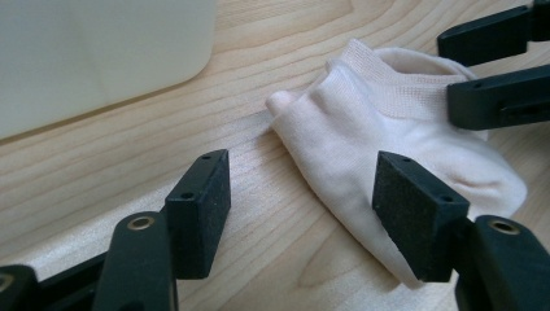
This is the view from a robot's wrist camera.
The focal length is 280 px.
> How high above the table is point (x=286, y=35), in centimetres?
0.0
